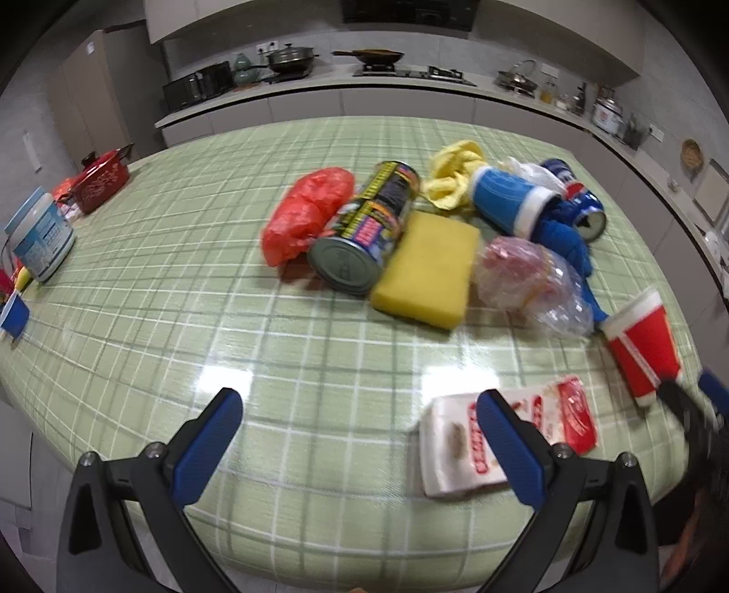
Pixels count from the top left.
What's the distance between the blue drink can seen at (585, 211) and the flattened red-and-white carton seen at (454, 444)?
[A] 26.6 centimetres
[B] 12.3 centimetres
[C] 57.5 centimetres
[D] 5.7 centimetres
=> [A] 26.6 centimetres
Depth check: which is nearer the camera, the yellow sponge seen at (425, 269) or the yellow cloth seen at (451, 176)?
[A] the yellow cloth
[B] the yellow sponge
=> [B] the yellow sponge
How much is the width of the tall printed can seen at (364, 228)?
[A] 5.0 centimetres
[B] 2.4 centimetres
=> [A] 5.0 centimetres
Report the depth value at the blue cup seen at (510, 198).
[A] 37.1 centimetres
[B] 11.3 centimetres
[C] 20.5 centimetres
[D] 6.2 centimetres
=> [C] 20.5 centimetres
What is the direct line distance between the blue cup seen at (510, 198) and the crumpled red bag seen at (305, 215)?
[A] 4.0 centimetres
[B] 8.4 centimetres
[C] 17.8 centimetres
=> [C] 17.8 centimetres
